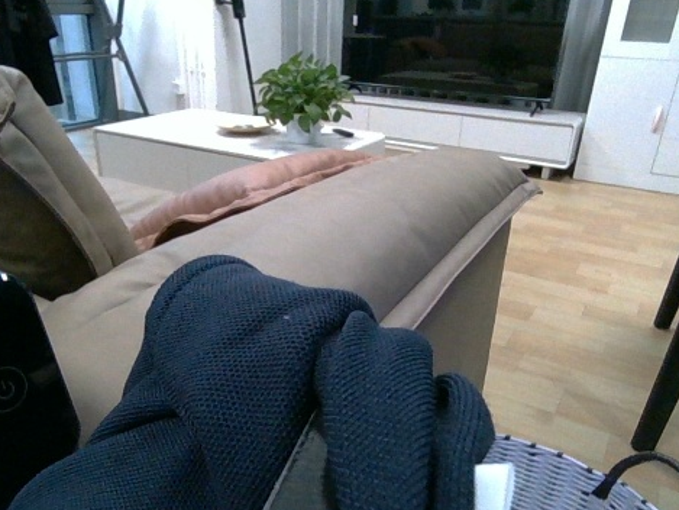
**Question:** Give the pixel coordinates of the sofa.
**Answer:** (319, 239)

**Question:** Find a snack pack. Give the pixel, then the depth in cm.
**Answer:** not found

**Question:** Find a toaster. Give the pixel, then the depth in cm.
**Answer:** not in the image

